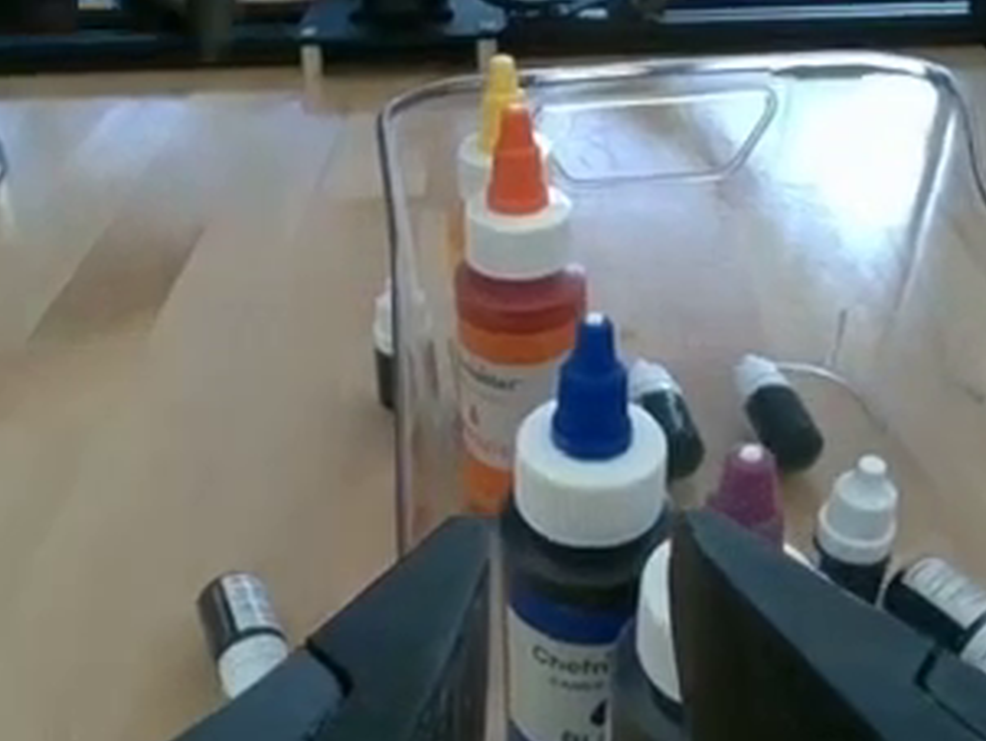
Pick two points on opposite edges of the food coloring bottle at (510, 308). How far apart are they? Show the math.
Physical size ≈ 2.9 cm
Edges: (458, 308), (582, 308)
Size in pixels = 582 - 458 = 124 px
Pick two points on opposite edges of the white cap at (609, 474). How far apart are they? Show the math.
Physical size ≈ 2.5 cm
Edges: (514, 474), (664, 474)
Size in pixels = 664 - 514 = 150 px
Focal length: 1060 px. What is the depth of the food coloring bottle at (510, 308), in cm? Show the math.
Depth = focal length × physical size / size in pixels = 1060 × 2.9 / 124 = 24.8 cm
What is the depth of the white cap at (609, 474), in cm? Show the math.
Depth = focal length × physical size / size in pixels = 1060 × 2.5 / 150 = 17.7 cm
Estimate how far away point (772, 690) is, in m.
0.076
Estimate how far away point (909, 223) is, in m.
0.463
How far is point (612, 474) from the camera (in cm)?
17.2
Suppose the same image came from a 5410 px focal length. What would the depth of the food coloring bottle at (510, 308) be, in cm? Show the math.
Depth = focal length × physical size / size in pixels = 5410 × 2.9 / 124 = 126.5 cm
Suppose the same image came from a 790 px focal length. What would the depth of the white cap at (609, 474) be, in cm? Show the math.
Depth = focal length × physical size / size in pixels = 790 × 2.5 / 150 = 13.2 cm
